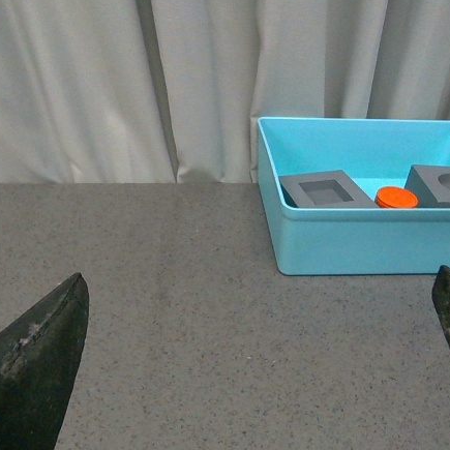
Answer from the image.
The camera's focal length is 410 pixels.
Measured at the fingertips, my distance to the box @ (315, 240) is 358 millimetres.
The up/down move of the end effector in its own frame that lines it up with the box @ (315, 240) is 186 millimetres down.
